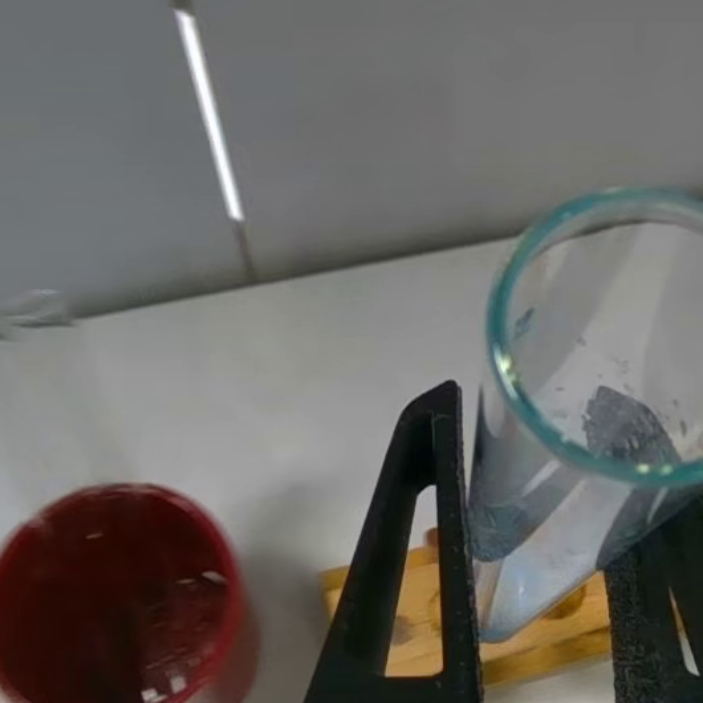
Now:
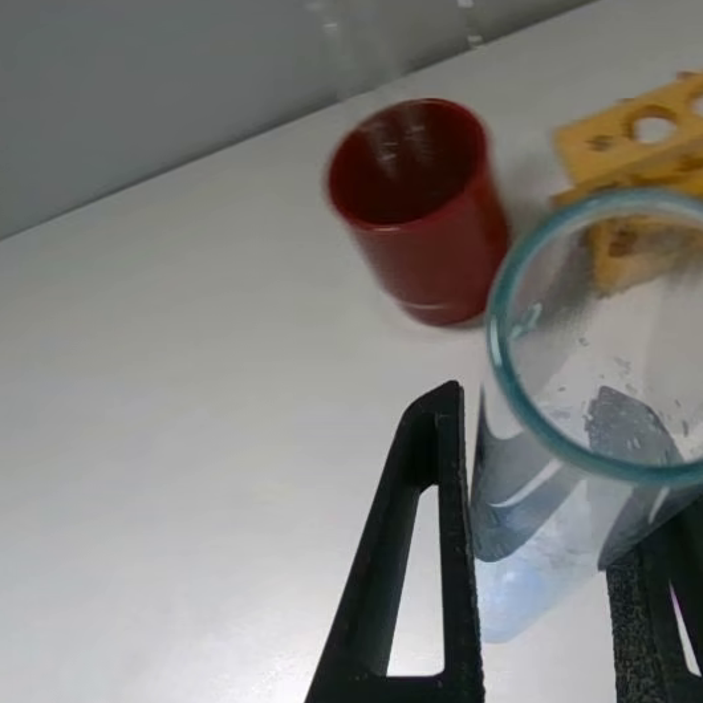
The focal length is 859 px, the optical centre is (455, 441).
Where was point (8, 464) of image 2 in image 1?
out of view
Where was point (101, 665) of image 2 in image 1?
out of view
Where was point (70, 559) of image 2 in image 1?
out of view
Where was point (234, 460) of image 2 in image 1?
out of view
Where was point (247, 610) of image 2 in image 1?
out of view
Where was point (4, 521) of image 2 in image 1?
out of view
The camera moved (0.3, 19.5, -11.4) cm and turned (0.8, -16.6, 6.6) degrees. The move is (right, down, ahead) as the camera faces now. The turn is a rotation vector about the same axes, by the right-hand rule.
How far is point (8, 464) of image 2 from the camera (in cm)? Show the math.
Match in image 1: out of view, so can't triangulate
Estimated depth ~ 51.5 cm
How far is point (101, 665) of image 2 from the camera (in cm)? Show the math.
Match in image 1: out of view, so can't triangulate
Estimated depth ~ 43.7 cm
